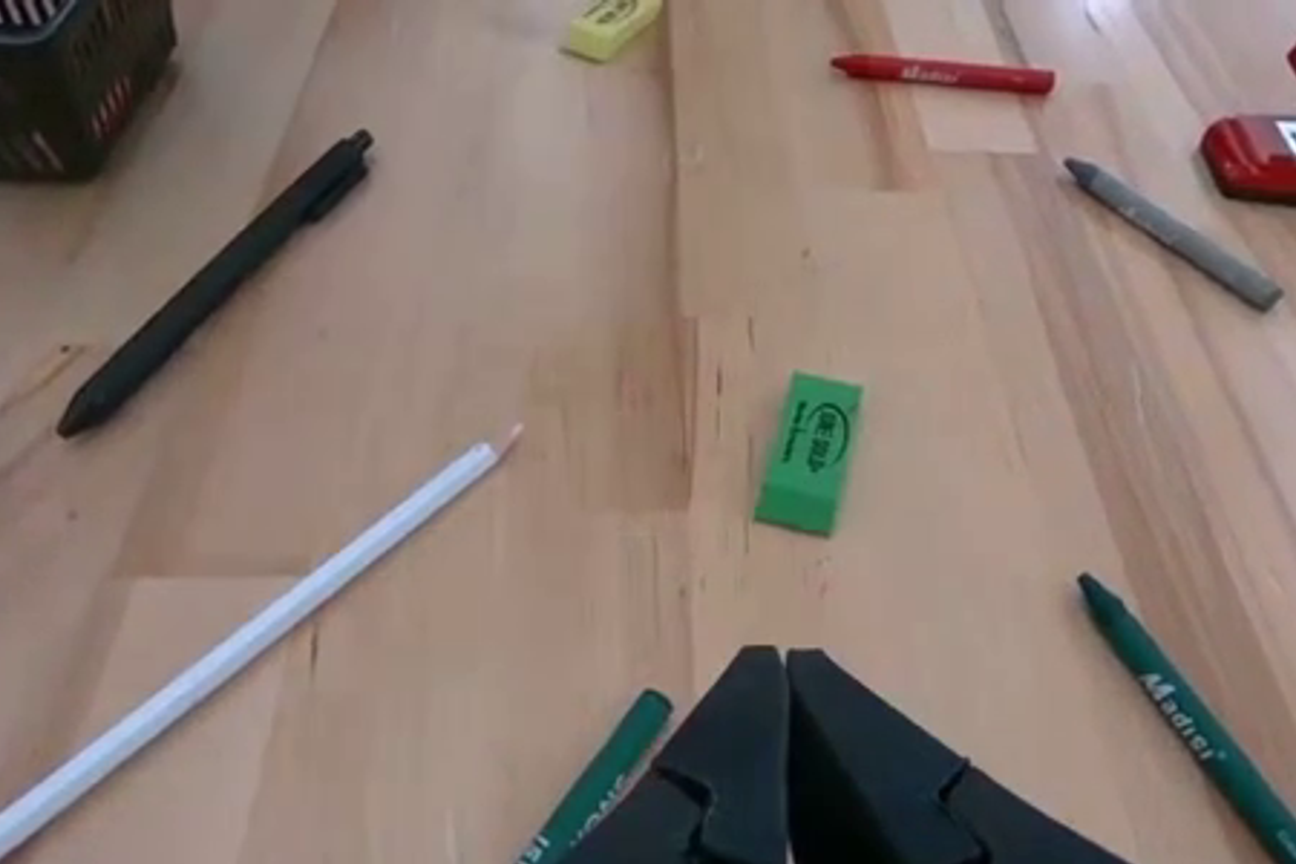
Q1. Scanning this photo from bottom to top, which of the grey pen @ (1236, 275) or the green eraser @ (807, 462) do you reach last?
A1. the grey pen

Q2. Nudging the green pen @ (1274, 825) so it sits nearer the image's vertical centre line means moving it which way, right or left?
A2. left

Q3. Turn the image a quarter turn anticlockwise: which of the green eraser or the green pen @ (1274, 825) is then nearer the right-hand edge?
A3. the green pen

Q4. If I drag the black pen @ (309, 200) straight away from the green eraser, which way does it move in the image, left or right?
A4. left

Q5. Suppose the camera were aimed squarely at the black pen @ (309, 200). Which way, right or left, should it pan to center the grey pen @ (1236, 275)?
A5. right

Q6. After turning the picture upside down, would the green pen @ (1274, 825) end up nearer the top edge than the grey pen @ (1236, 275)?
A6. yes

